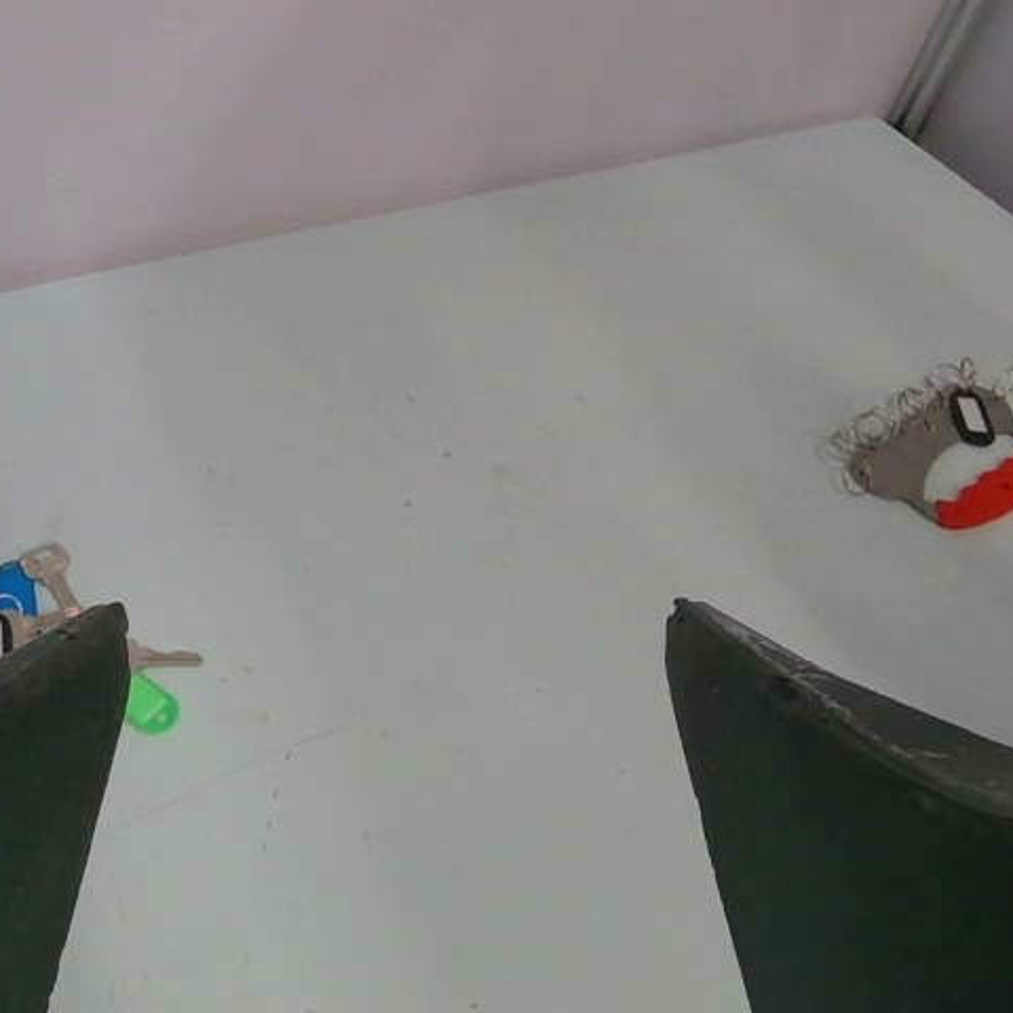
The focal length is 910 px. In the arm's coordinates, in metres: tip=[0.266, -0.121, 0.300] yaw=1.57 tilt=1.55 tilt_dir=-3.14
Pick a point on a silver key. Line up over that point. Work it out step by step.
Silver key: at (43, 560)
Where the gripper would land: (367, 994)
Error right in the picture ≈ -0.182 m
Error up in the picture ≈ 0.209 m
Picture right, in the arm's axes = (cos(yaw), sin(yaw)) = (cos(1.57), sin(1.57)) = (0.001, 1.000)
Picture up, in the arm's axes = (-sin(yaw), cos(yaw)) = (-1.000, 0.001)
Move = error right × picture right + error up × picture up = -0.182 × (0.001, 1.000) + 0.209 × (-1.000, 0.001) = (-0.209, -0.182) m
New position = tip + move = (0.266, -0.121) + (-0.209, -0.182) = (0.057, -0.303) m
Distance to move = √((-0.209)² + (-0.182)²) = 0.277 m
Already lined up (within 0.02 m)? 0.277 ≥ 0.02, so no
